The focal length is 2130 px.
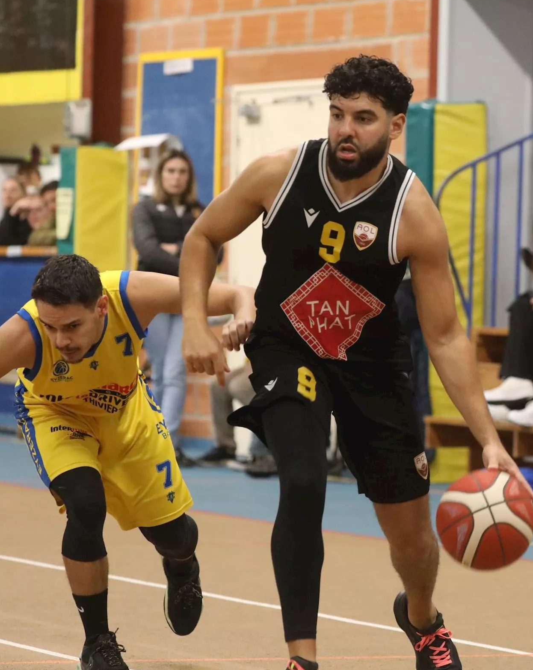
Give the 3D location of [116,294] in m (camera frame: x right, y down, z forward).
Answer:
(-0.49, -0.13, 6.96)

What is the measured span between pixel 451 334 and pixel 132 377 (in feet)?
4.67

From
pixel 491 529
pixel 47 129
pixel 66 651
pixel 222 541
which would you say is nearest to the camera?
pixel 491 529

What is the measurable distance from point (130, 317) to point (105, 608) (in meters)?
0.96

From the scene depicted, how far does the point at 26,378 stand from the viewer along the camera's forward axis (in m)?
6.95

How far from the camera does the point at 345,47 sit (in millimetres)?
16436

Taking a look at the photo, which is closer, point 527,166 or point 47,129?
point 527,166

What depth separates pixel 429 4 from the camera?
15605 millimetres

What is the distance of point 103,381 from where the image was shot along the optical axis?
696cm

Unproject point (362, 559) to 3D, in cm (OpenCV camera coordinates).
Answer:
(47, 110, 1047)

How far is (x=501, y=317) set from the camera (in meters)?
15.5

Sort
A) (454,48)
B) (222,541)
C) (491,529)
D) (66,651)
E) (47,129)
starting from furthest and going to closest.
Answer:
1. (47,129)
2. (454,48)
3. (222,541)
4. (66,651)
5. (491,529)

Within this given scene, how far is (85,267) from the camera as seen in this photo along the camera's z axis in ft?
21.5

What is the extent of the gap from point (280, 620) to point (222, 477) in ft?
22.3

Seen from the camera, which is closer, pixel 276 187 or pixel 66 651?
pixel 276 187

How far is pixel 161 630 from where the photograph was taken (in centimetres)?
804

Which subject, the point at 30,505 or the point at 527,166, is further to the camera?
the point at 527,166

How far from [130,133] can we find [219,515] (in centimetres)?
714

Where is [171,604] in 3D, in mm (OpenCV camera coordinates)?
(-337, 955, 7533)

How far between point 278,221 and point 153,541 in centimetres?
185

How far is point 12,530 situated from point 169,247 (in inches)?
157

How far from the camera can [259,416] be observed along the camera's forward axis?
6.02 meters

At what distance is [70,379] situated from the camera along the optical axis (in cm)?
685
